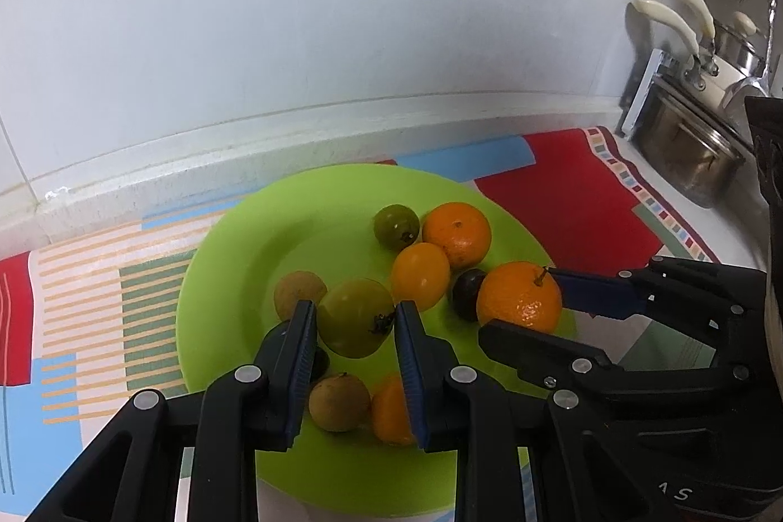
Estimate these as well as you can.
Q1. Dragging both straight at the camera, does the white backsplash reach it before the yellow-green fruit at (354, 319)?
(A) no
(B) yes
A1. A

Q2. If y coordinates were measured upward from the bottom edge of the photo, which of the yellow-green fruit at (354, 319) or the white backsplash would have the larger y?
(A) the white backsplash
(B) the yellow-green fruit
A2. A

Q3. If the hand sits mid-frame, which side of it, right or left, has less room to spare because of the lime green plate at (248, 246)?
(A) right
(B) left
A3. B

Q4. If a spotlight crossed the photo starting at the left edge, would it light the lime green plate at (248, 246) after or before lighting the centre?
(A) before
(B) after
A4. A

